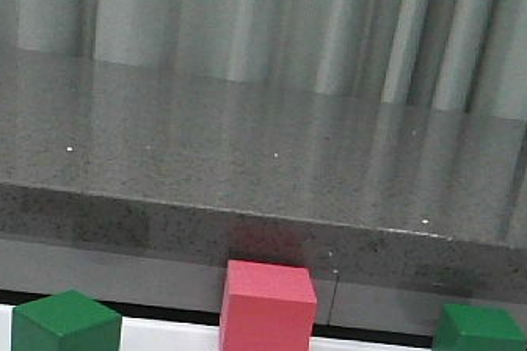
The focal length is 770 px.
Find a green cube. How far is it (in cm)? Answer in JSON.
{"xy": [63, 334], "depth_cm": 45.1}
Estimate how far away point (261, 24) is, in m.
1.135
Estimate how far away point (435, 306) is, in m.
0.606
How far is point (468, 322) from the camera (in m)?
0.549
